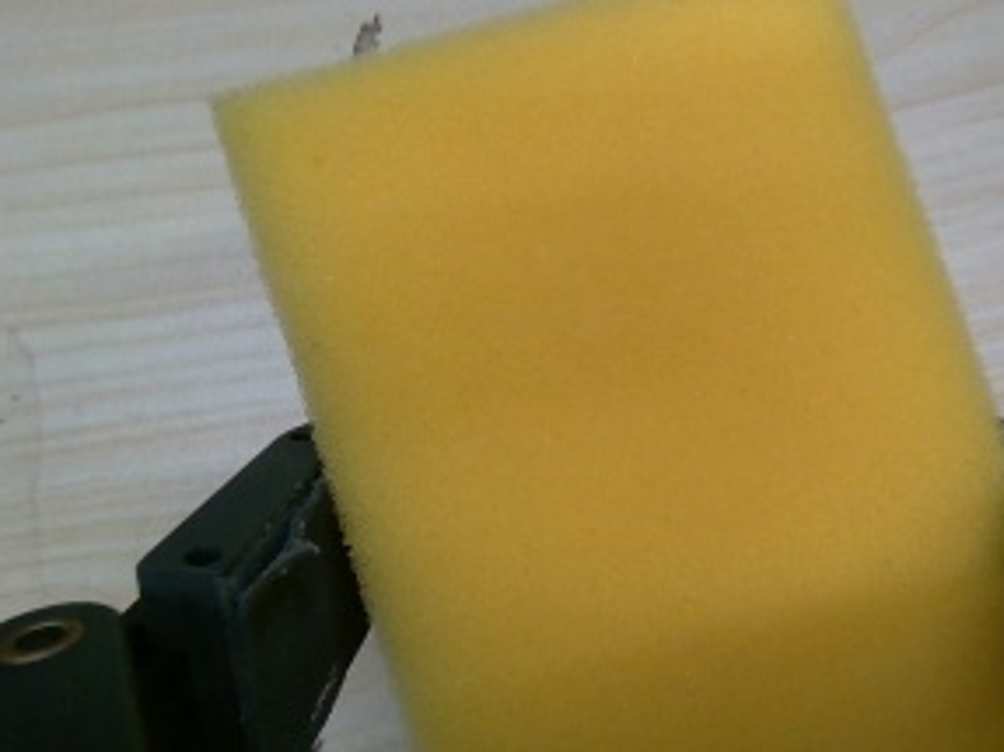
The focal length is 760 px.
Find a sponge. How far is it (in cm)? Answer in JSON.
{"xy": [666, 456], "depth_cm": 7.6}
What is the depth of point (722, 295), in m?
0.078
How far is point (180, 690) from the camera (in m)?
0.065
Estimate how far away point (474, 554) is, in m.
0.074
